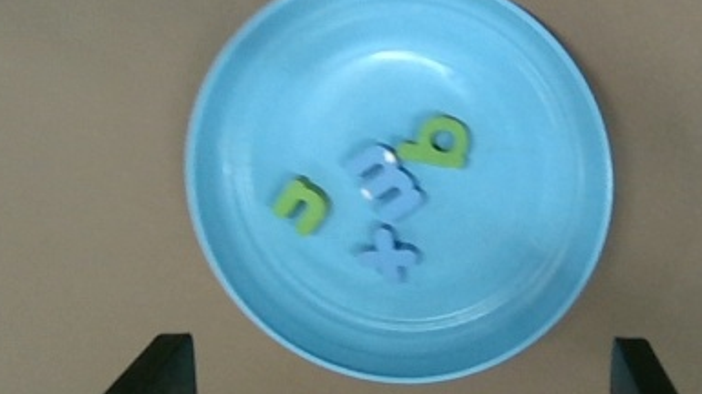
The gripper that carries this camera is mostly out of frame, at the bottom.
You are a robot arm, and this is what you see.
### Do you know how far the fingertips are from the small green letter near [301, 197]? Don't use digits.
nineteen centimetres

### How much does the wrist need to advance for the fingertips to be even with the blue plate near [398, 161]? Don't use digits.
eighteen centimetres

### Please check if the fingers are aligned to the blue plate within 4 centimetres.
yep

